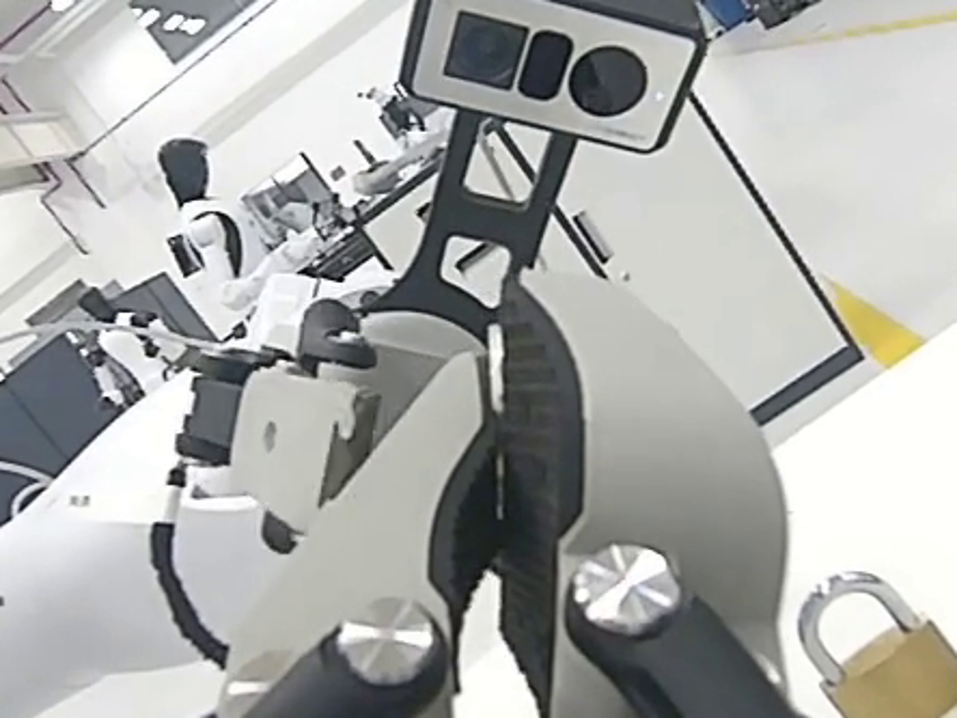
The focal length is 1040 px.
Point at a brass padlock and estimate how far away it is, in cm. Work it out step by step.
Location: (906, 680)
Edge pixels: (827, 691), (924, 619)
Size in pixels = √((924 − 827)² + (691 − 619)²) = 121 px
Real size ≈ 4.0 cm
Distance from the camera = focal length × real size ÷ size in pixels = 1040 × 4.0 ÷ 121 = 34.4 cm
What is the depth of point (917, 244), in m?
2.468
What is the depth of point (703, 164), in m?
2.025
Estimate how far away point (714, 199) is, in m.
2.055
